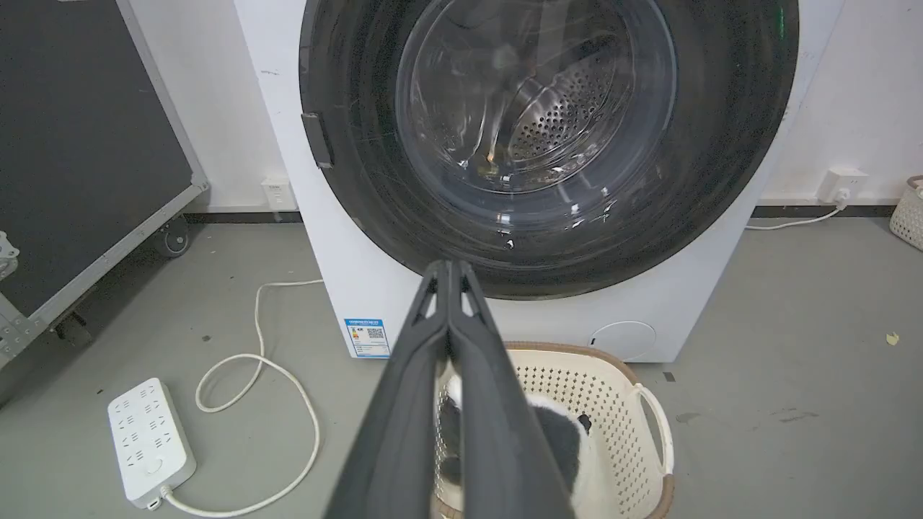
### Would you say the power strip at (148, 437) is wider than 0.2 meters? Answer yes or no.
no

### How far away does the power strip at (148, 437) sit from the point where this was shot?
I'd estimate 574 millimeters.

